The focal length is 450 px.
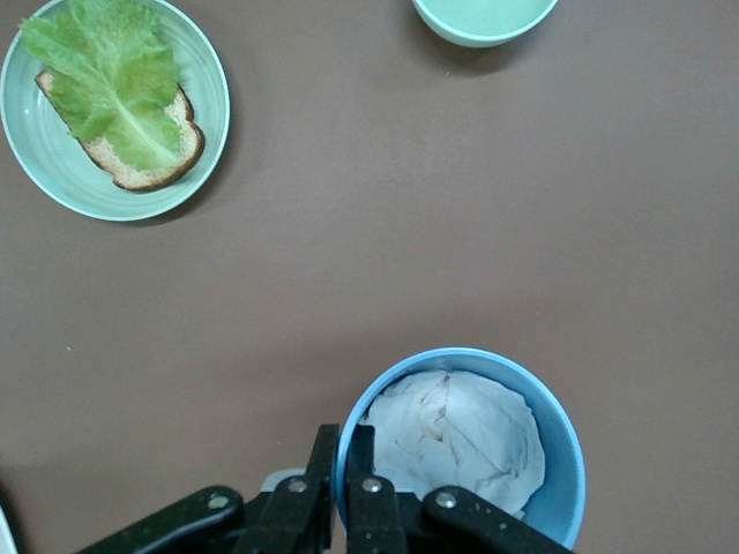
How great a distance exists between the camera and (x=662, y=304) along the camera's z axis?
42.6cm

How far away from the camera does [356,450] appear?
0.14m

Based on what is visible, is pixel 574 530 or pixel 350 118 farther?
pixel 350 118

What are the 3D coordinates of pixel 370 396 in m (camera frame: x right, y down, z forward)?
(-0.001, 0.040, 0.157)

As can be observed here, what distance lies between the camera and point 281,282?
427 millimetres

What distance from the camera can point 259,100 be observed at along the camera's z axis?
41.2 cm

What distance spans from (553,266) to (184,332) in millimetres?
360

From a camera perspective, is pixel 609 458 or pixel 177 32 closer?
pixel 177 32

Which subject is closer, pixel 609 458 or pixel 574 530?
pixel 574 530

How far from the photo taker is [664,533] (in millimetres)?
447

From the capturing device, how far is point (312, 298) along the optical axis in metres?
0.43

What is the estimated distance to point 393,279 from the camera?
1.397 feet

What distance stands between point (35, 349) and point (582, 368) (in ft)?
1.75

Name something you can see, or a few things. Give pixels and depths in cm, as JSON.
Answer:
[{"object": "mint-green bowl", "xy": [483, 19], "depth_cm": 38.3}]

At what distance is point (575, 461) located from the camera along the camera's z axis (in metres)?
0.15

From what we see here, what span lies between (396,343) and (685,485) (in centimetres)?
32.3

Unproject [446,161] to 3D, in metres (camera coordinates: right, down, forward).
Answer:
(0.068, -0.112, 0.415)

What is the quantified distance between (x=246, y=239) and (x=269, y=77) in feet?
0.49
